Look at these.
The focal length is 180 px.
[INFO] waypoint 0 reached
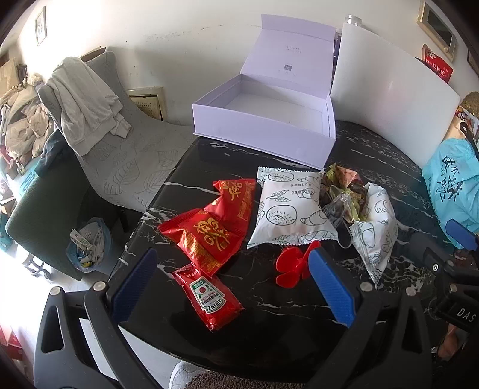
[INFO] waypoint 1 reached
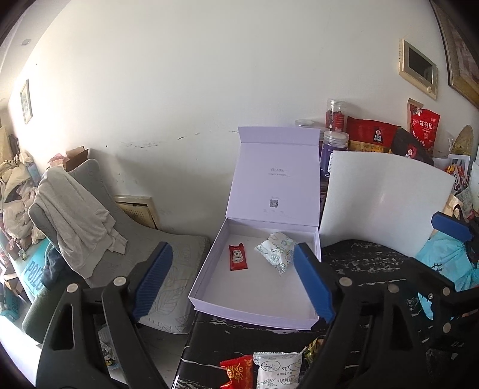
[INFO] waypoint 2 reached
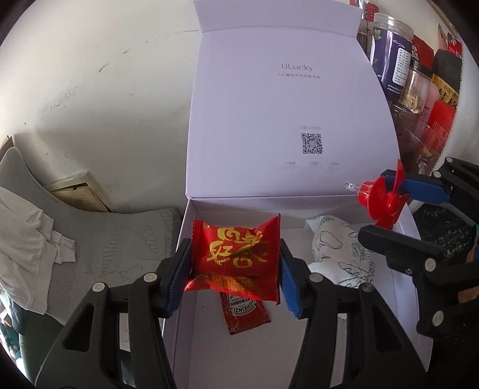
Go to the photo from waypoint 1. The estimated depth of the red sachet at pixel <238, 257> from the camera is 39.5cm.
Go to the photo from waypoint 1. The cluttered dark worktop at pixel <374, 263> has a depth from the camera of 32.4cm.
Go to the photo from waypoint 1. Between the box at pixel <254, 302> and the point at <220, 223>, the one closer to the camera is the box at pixel <254, 302>.
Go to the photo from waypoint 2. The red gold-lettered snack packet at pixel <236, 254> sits 9.3cm from the camera.
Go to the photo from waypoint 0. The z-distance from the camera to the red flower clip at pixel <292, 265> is 14.8cm.
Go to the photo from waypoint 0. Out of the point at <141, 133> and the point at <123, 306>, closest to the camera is the point at <123, 306>.
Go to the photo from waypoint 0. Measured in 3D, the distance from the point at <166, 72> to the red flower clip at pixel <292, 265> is 90.1cm.
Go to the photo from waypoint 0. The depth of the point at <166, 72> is 68.3cm.
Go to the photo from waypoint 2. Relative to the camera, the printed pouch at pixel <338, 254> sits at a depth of 11.7cm.
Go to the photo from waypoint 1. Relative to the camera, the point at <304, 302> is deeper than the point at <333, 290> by 23.2cm.
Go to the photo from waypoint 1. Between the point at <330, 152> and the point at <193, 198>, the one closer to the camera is the point at <330, 152>.
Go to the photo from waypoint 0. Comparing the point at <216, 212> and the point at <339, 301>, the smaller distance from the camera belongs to the point at <339, 301>.
